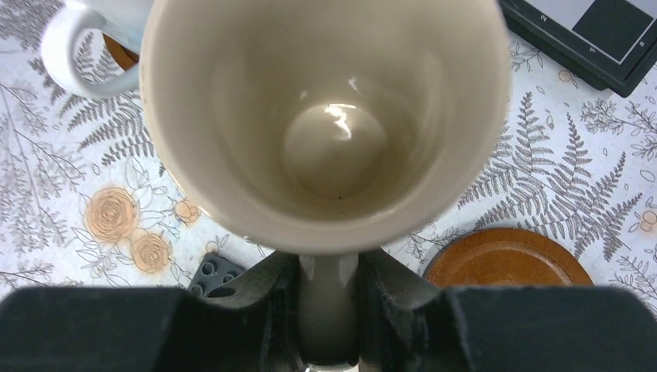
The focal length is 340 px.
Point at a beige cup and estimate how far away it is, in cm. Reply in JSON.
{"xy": [325, 104], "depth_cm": 14.2}
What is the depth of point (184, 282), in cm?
23.0
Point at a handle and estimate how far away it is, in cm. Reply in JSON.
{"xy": [76, 18], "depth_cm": 15.9}
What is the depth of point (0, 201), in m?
0.24
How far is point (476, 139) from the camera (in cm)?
8.5
